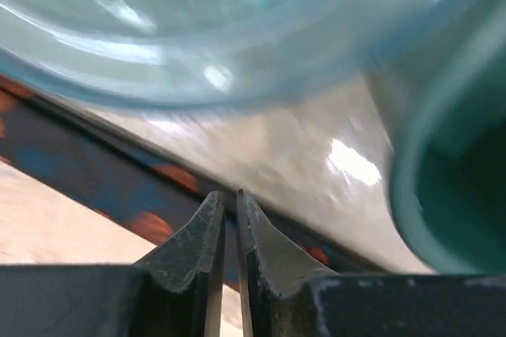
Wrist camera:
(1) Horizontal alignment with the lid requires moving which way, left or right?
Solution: It's left for the lid.
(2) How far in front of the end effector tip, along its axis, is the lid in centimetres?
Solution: 5.8 cm ahead.
